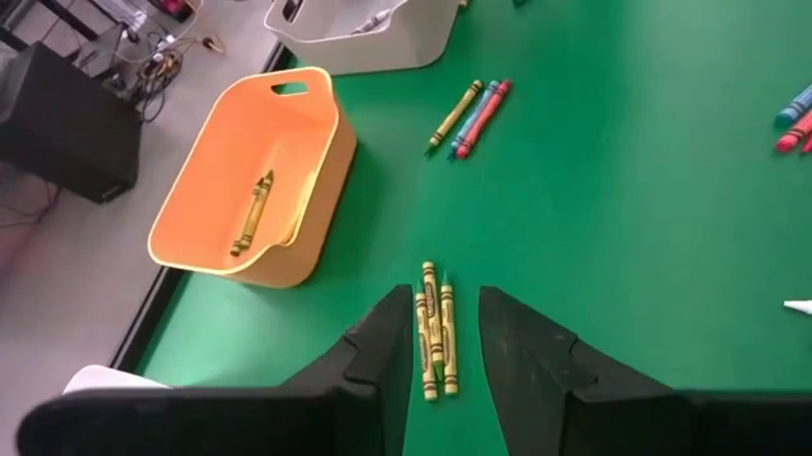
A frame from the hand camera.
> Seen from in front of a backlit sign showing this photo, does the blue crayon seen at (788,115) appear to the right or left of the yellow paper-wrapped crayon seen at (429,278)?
right
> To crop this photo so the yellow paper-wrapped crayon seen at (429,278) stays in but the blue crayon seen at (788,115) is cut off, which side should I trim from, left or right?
right
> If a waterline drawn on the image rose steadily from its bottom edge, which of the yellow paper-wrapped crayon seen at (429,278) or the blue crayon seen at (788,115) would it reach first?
the yellow paper-wrapped crayon
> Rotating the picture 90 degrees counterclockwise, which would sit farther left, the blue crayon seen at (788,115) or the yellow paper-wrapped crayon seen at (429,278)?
the blue crayon
